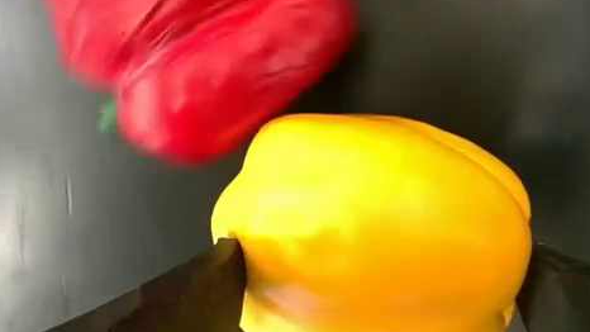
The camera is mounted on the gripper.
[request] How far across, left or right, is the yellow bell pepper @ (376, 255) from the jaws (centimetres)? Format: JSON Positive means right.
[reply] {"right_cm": -0.3}
